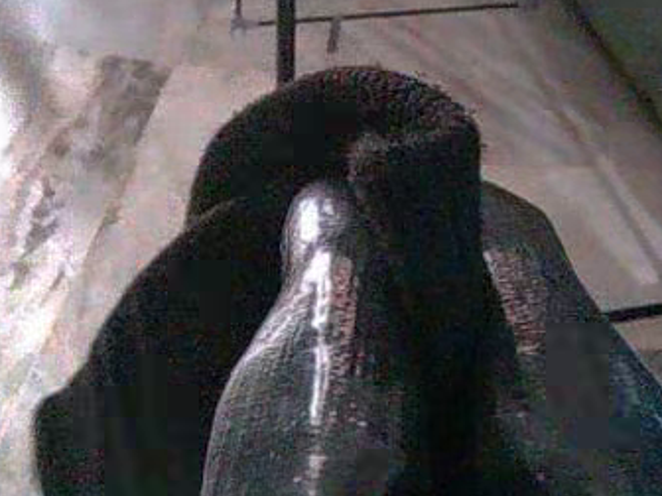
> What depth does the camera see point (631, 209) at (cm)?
Depth: 111 cm.
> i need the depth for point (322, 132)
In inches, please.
I'd estimate 4 in.
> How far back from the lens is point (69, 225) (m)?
The camera is 0.98 m from point (69, 225).
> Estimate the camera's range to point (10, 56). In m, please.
Depth: 1.14 m.
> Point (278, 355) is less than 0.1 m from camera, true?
yes
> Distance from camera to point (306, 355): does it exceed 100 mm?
no
